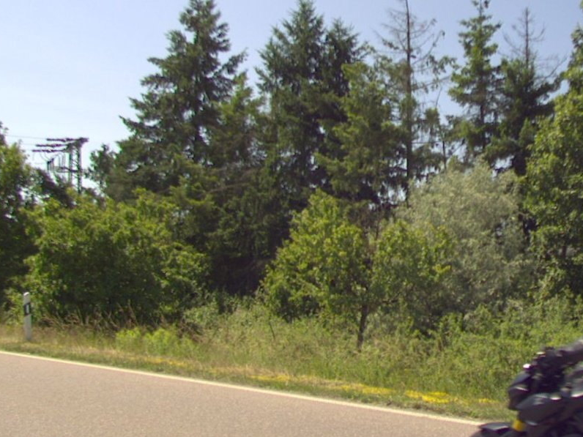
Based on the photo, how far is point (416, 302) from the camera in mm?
14458

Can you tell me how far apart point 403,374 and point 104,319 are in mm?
11965

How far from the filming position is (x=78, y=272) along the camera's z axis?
21426mm

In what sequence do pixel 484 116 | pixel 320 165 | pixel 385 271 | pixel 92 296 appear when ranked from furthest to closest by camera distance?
pixel 320 165 → pixel 484 116 → pixel 92 296 → pixel 385 271

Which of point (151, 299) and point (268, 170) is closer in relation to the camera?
point (151, 299)

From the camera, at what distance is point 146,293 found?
2172cm

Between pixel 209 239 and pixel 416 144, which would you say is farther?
pixel 209 239

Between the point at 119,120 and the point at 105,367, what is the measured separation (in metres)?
23.8

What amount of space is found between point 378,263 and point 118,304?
829 centimetres

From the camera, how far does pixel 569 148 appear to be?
47.3 ft

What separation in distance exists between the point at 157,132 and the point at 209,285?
28.3 ft

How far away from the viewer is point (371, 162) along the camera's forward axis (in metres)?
27.3

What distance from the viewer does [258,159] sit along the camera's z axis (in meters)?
34.2

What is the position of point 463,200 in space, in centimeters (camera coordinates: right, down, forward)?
(398, -42, 1659)

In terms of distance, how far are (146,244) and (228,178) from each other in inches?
338

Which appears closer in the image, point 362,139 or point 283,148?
point 362,139

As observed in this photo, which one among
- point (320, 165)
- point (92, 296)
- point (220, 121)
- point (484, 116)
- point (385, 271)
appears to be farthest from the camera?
point (220, 121)

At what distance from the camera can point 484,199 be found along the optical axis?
16.3 meters

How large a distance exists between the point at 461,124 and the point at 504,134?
216 cm

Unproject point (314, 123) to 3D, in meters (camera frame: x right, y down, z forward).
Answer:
(0.95, -3.60, 28.76)

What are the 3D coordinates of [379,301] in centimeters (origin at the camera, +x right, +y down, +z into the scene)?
(174, 158, 1418)

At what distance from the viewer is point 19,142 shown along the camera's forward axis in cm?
3145

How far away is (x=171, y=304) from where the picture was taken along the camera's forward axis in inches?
893
